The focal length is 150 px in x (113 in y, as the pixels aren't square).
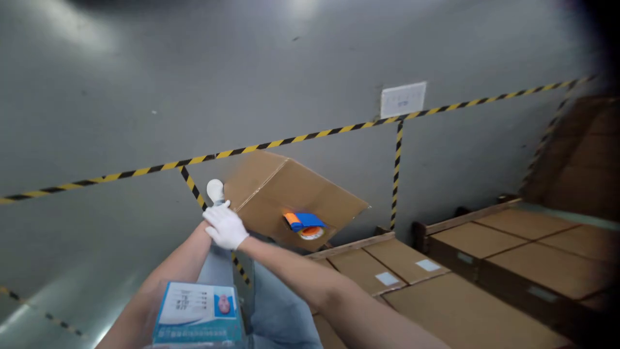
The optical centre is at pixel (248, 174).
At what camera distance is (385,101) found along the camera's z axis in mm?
934

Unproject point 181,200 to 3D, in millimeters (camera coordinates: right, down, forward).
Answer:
(-420, 219, 963)

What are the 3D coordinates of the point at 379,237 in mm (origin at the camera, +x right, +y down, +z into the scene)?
(1163, 749, 1348)

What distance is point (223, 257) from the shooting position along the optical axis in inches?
20.91

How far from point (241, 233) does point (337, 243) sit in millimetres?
1578

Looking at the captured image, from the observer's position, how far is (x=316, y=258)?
1.221 metres

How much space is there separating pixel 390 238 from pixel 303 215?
1.465 metres

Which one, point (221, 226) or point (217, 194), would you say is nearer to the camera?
point (221, 226)

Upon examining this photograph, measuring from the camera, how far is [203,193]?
93.5cm

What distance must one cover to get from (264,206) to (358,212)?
39.9cm

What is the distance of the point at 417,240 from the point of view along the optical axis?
169.8cm

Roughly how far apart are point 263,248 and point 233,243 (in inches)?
3.78

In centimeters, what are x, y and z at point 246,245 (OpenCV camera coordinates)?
(-0.5, 26.9, 43.4)

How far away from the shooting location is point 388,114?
0.970 m

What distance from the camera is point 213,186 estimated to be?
900 mm

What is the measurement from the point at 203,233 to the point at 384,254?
1687 mm

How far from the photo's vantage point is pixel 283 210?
1.748 ft

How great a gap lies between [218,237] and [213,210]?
109 mm

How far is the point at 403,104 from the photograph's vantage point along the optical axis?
957 millimetres
